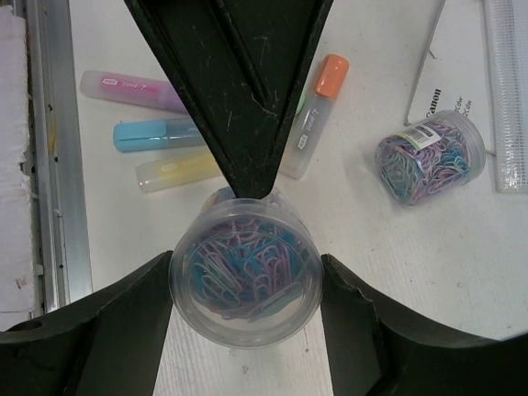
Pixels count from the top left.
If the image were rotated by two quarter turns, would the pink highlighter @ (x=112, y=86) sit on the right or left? right
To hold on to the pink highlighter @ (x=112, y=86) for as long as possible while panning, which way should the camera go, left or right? left
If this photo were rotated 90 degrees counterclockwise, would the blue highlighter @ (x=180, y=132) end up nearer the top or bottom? bottom
